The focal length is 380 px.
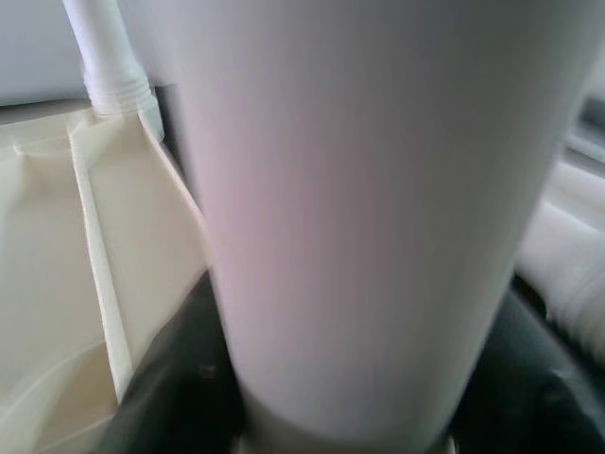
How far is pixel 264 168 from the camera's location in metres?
0.049

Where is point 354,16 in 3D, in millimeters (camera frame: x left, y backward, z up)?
(-5, -39, 21)

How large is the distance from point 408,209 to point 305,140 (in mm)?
15

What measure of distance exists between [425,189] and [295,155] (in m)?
0.017

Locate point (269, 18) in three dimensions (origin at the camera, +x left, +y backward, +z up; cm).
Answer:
(0.4, -4.1, 2.2)

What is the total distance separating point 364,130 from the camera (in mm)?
44

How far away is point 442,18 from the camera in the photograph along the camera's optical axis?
39 millimetres

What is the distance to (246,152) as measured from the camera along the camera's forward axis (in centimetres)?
5.0

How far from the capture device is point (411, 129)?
43 millimetres

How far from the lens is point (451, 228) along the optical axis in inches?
1.95

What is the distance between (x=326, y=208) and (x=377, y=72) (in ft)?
0.056

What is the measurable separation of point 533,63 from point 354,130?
21 mm

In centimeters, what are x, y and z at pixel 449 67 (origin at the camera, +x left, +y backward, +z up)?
(-1.6, -4.1, 1.7)

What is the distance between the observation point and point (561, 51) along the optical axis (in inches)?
1.64

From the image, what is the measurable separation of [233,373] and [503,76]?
5.4 cm

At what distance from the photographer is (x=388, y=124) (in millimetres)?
43

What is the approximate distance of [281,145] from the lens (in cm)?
4.7

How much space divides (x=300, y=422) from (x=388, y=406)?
13 mm
